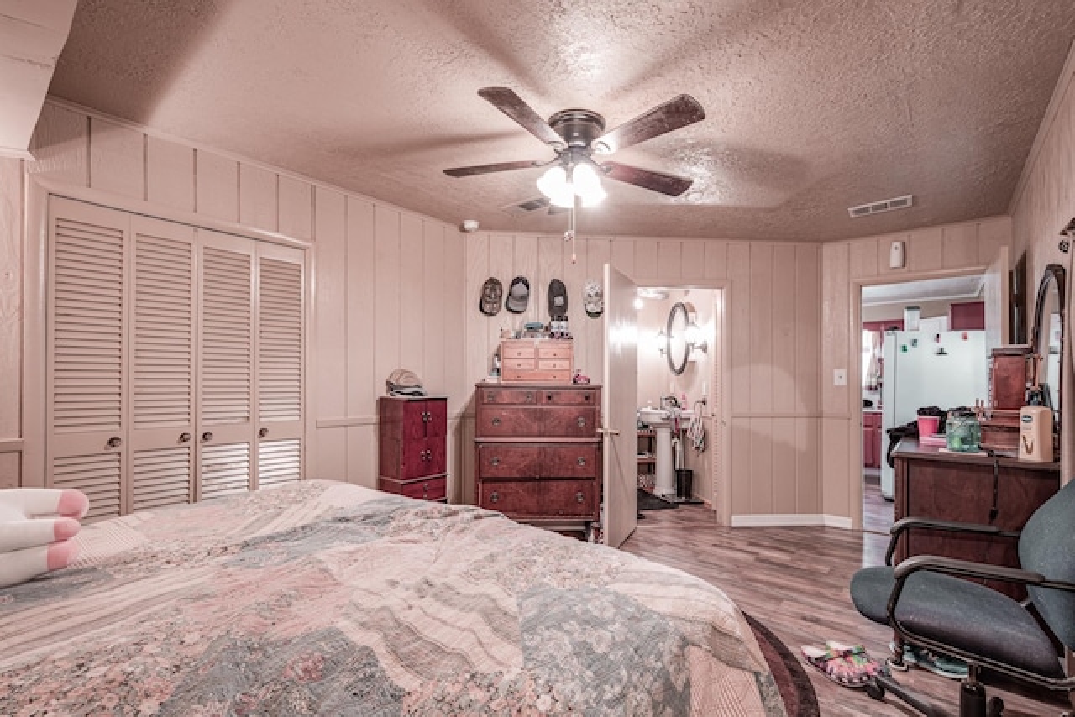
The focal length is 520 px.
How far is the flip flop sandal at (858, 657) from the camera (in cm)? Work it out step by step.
Opposite edges: (828, 661), (885, 665)
Real size ≈ 24.7 cm
Apparent size = √((885 − 828)² + (665 − 661)²) = 57 px
Depth = focal length × real size ÷ apparent size = 520 × 24.7 ÷ 57 = 225.3 cm
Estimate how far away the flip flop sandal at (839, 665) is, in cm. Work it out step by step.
Opposite edges: (805, 645), (863, 688)
Real size ≈ 30.1 cm
Apparent size = √((863 − 805)² + (688 − 645)²) = 72 px
Depth = focal length × real size ÷ apparent size = 520 × 30.1 ÷ 72 = 217.4 cm
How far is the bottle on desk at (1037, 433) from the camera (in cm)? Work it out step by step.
Opposite edges: (1035, 405), (1035, 462)
Real size ≈ 23.6 cm
Apparent size = 462 − 405 = 57 px
Depth = focal length × real size ÷ apparent size = 520 × 23.6 ÷ 57 = 215.3 cm
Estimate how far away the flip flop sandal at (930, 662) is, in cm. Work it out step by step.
Opposite edges: (901, 658), (969, 670)
Real size ≈ 29.5 cm
Apparent size = √((969 − 901)² + (670 − 658)²) = 69 px
Depth = focal length × real size ÷ apparent size = 520 × 29.5 ÷ 69 = 222.3 cm
